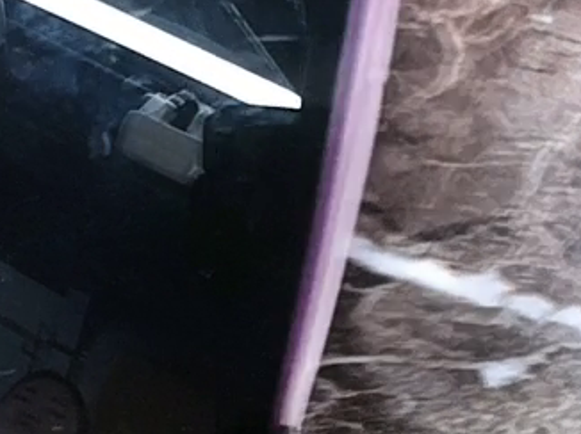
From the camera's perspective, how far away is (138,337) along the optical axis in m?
0.092

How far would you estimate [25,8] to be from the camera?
73 mm

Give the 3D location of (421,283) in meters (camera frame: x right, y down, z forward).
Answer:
(0.021, 0.011, 0.097)

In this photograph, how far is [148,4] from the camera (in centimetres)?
7.3

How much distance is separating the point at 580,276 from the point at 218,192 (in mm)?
61

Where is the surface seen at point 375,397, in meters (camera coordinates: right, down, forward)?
(0.015, 0.033, 0.108)

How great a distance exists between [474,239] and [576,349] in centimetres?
3.2

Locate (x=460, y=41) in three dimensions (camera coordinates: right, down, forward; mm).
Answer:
(24, -24, 81)

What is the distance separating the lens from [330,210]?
0.085m

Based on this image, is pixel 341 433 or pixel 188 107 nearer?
pixel 188 107

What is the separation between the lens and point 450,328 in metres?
0.100

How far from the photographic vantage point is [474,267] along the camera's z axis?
0.313 feet

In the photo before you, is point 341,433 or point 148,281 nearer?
point 148,281

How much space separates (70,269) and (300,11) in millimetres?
50

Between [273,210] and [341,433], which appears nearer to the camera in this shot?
[273,210]

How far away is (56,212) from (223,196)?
25 millimetres

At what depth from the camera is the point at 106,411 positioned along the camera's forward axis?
0.322ft

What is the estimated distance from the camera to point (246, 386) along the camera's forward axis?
9.4 cm

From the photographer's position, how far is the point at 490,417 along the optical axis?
10.9 cm

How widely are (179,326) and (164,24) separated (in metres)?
0.045

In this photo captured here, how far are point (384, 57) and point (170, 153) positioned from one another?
3.2 cm
